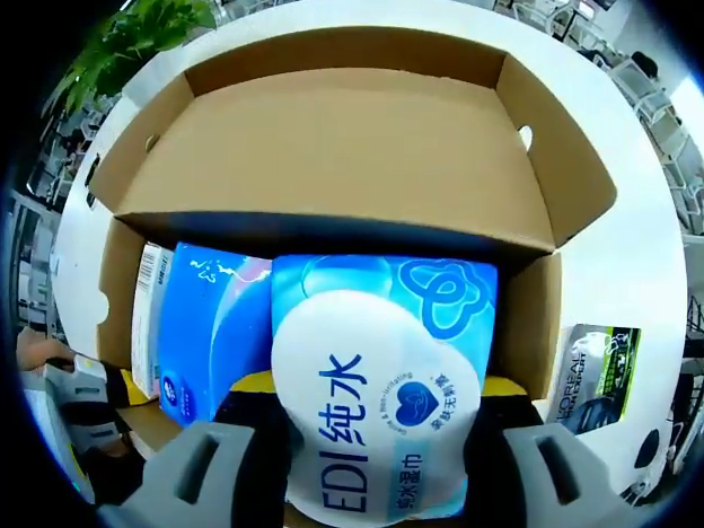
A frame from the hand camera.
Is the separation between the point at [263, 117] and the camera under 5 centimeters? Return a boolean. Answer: False
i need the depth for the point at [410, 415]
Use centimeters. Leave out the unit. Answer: 6.7
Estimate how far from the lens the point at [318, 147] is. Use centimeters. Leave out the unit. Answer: 10.3
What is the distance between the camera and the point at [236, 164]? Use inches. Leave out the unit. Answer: 4.1
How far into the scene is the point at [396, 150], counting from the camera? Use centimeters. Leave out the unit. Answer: 9.7
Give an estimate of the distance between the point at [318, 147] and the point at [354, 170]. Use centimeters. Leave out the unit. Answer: 2.5
